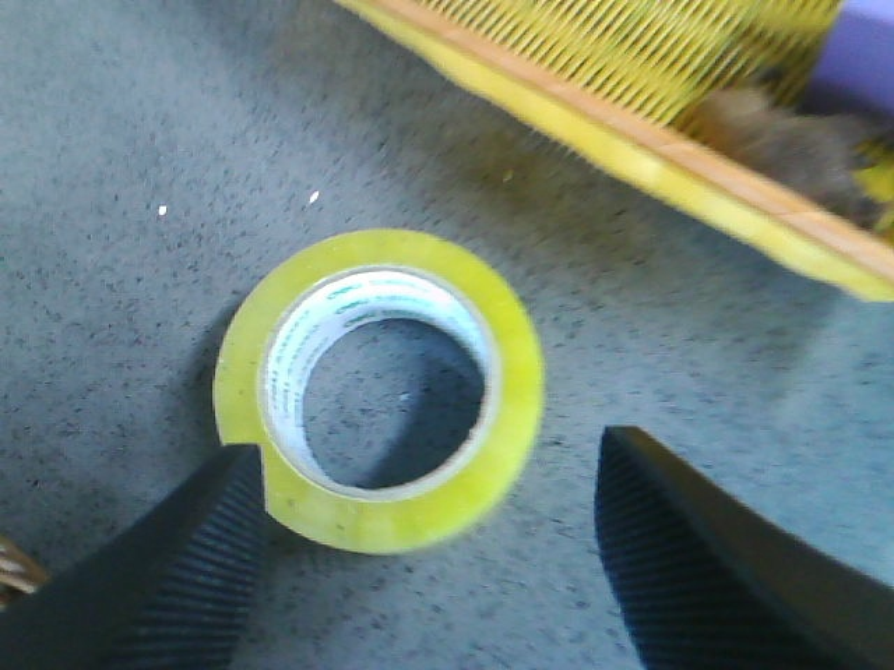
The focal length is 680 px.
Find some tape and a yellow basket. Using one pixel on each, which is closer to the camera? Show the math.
Tape: pixel (355, 279), depth ≈ 25.4 cm
Yellow basket: pixel (606, 76), depth ≈ 31.8 cm
Compare the depths: 25.4 < 31.8
Answer: tape
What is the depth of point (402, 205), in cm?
31.3
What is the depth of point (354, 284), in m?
0.256
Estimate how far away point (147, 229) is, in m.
0.320
